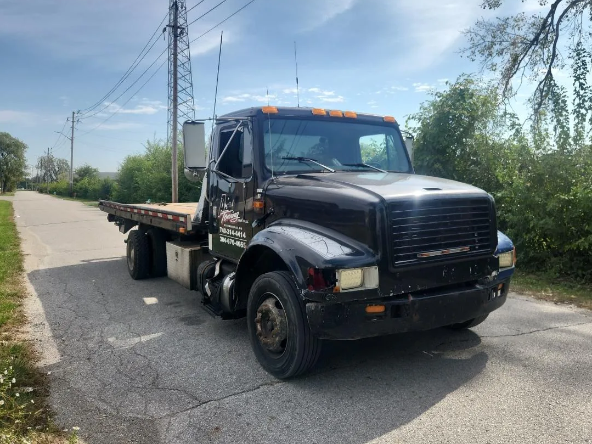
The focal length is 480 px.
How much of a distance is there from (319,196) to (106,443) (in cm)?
235

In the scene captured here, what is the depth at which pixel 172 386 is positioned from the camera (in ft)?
13.2

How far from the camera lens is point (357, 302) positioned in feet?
11.6

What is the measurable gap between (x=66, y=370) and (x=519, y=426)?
3.77 m

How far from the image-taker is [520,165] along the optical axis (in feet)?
28.7

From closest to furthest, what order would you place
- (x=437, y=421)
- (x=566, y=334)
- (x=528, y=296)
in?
(x=437, y=421), (x=566, y=334), (x=528, y=296)

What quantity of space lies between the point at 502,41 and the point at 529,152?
20.9 ft

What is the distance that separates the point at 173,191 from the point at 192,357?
1735 cm

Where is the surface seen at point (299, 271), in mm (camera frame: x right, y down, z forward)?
(30, 378, 3630)

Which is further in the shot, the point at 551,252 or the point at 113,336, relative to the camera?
the point at 551,252

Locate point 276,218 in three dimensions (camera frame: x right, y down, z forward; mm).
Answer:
(-181, -30, 4460)

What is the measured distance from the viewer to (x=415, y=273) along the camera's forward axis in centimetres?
372

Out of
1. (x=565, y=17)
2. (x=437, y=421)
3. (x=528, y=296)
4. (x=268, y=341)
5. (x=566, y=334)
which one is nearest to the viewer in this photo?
(x=437, y=421)

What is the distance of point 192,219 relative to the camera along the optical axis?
21.5 feet

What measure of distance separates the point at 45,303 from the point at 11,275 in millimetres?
2405

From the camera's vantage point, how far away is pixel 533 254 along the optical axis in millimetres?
8281

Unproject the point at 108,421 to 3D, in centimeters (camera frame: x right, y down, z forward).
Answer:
(-133, 141, 345)

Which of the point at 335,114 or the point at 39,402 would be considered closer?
the point at 39,402

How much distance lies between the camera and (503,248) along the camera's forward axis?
14.4 feet

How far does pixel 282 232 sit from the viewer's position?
4.04 meters

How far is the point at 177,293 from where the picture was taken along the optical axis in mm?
7356

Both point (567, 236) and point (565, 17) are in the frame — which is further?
point (565, 17)

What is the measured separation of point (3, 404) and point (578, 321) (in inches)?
227
